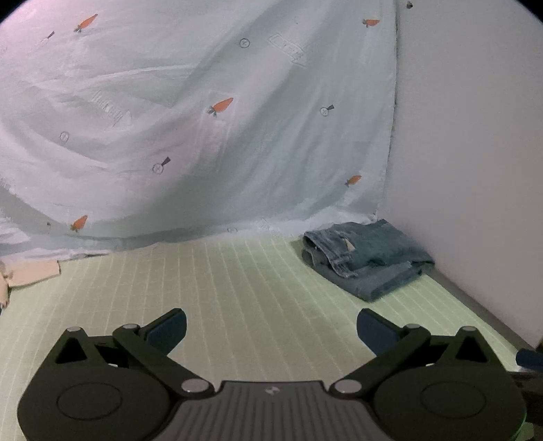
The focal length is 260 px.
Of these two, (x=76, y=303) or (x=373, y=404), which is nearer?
(x=373, y=404)

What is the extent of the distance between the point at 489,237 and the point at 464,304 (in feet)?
0.59

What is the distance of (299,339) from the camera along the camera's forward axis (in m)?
0.40

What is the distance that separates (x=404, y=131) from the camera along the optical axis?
2.398 feet

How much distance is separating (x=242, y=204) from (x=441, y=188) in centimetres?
56.3

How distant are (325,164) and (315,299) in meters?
0.42

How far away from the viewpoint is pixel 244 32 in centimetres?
52.9

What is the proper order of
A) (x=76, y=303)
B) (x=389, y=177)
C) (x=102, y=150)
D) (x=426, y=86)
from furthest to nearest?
(x=389, y=177)
(x=426, y=86)
(x=102, y=150)
(x=76, y=303)

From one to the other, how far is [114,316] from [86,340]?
1.418 feet

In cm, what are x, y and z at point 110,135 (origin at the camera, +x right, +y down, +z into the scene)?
(-36.4, -20.7, 49.6)

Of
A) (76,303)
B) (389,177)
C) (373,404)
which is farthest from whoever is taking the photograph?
(389,177)

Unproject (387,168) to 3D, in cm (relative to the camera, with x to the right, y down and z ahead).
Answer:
(39.2, -18.6, 81.9)

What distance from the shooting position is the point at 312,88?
25.63 inches

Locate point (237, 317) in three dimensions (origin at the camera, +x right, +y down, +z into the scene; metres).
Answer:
(-0.062, 0.173, 0.445)

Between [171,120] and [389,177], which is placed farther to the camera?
[389,177]

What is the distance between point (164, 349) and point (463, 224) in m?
0.72

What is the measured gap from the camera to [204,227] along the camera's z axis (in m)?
0.69

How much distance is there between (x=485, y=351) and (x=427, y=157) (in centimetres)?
74.6

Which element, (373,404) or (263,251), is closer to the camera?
(373,404)

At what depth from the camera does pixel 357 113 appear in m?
0.73

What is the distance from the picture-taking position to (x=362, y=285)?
20.23 inches

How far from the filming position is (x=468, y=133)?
513 mm

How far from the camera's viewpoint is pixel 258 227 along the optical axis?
2.498 feet
